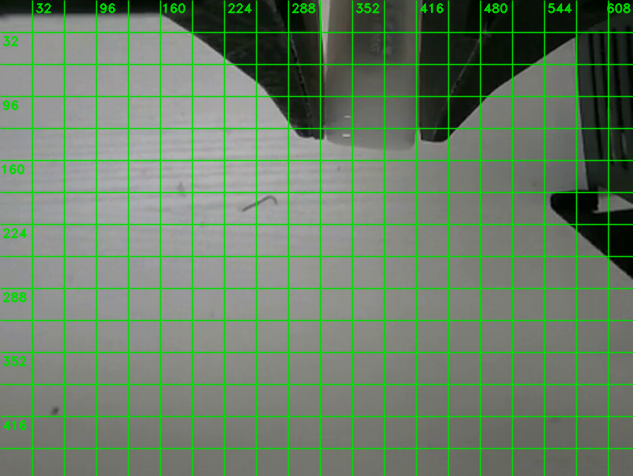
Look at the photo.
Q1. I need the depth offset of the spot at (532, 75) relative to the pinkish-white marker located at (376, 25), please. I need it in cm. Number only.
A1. 13.1

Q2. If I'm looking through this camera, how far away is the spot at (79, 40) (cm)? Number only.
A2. 30.1

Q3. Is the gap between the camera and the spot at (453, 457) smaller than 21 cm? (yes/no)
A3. no

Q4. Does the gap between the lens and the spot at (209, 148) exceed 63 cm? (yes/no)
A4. no

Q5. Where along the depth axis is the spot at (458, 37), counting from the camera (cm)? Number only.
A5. 8.8

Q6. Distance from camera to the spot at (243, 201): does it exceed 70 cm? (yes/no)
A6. no

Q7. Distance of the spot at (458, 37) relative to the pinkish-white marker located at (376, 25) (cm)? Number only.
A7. 6.7

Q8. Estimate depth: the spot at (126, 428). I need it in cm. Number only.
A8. 36.0

